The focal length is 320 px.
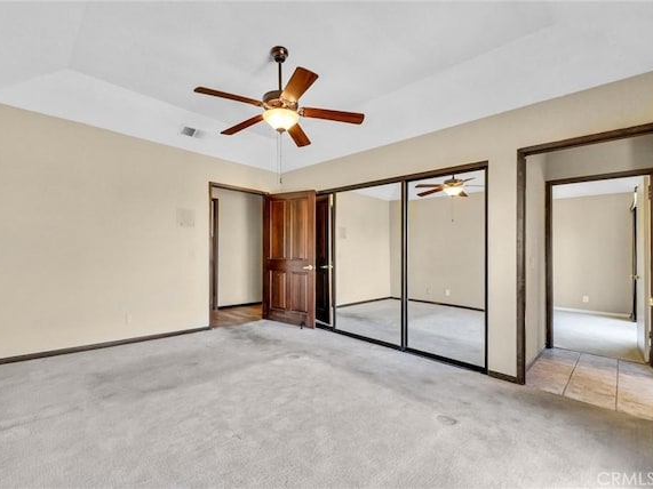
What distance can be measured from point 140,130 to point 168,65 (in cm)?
131

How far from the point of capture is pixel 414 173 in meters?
3.90

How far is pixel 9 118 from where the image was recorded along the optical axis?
10.5ft

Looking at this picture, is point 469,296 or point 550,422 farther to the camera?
point 469,296

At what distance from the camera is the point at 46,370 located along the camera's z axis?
3013mm

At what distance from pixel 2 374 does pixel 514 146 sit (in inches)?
206

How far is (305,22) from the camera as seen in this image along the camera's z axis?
2.54m

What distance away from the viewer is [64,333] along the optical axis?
3.51 m

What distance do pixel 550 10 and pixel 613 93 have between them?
0.83m

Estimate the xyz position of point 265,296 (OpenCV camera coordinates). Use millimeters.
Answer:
(-1064, 911, 5619)

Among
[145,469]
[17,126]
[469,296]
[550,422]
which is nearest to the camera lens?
[145,469]

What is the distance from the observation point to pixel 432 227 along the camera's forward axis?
22.5 ft

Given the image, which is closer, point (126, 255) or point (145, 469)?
point (145, 469)

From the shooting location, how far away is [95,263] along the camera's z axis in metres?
3.73

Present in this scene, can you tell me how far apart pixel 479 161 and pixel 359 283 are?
13.4ft

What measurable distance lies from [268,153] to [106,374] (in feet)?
12.5

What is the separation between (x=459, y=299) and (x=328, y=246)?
303 centimetres

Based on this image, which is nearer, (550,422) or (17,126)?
(550,422)

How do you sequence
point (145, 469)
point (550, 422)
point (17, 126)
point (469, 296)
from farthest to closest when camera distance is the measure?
point (469, 296)
point (17, 126)
point (550, 422)
point (145, 469)

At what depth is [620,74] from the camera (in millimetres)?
2567

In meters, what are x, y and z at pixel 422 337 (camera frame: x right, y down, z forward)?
(1.30, 1.27, 4.45)

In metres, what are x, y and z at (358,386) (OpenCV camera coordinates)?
(0.28, 1.25, 2.85)

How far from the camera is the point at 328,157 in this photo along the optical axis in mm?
4959
